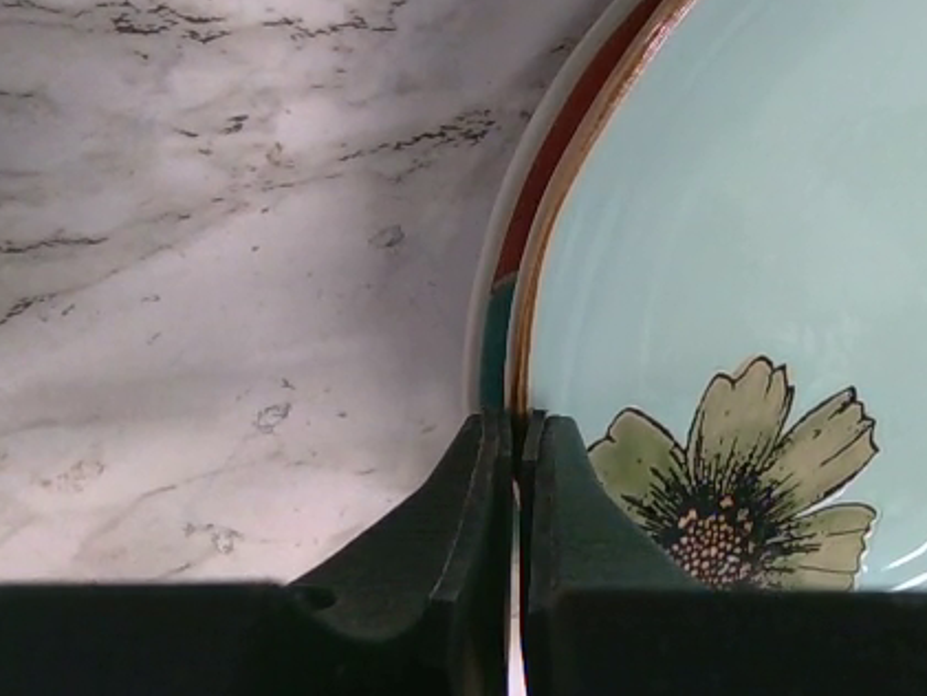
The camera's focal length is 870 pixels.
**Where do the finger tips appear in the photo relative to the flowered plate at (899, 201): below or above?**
The finger tips appear below the flowered plate at (899, 201) in the photo.

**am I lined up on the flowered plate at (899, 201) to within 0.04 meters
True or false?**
False

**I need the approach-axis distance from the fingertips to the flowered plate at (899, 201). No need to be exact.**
Estimated 6 centimeters.

